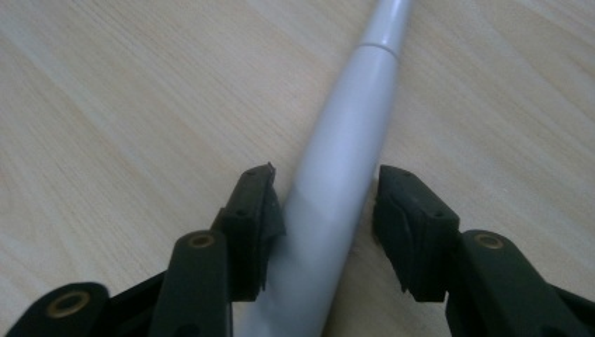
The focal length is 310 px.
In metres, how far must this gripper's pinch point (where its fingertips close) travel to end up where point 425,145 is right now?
0.043

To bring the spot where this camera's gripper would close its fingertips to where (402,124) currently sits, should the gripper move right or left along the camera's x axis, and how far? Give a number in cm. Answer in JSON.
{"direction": "right", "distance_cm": 3.2}

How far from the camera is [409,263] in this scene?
0.072 metres

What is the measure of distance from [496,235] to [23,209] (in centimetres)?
16.5

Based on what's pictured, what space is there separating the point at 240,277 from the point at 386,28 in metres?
0.104

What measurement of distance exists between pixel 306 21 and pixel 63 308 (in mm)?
122

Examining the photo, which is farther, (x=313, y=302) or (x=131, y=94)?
(x=131, y=94)

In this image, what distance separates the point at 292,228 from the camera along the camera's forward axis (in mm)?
86

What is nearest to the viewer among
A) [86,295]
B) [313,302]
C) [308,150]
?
[86,295]

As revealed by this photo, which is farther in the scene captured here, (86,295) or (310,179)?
(310,179)

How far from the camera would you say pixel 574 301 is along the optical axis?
5.8 centimetres

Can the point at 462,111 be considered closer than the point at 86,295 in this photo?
No

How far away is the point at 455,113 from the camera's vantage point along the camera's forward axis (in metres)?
0.117

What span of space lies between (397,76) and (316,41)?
3.6cm

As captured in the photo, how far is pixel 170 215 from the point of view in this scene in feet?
0.388

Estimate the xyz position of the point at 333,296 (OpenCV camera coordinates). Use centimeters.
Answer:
(1.3, 4.5, 10.5)

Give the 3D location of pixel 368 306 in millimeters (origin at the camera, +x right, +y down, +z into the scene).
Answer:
(25, 49, 108)

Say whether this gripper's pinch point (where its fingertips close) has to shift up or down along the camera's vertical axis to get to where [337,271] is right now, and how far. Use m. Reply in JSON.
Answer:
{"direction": "down", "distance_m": 0.025}

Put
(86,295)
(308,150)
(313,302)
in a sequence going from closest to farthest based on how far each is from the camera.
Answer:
1. (86,295)
2. (313,302)
3. (308,150)

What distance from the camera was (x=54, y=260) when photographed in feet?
0.390

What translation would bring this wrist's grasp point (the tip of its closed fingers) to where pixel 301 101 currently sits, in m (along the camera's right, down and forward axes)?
(-0.007, -0.033, 0.009)

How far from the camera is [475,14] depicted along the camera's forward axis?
12.2 centimetres

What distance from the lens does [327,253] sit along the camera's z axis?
0.277 feet

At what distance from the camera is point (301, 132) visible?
0.120 metres

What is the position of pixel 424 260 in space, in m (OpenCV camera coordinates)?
(0.029, 0.021, 0.069)

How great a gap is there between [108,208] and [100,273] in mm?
25

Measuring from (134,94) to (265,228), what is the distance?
9.2cm
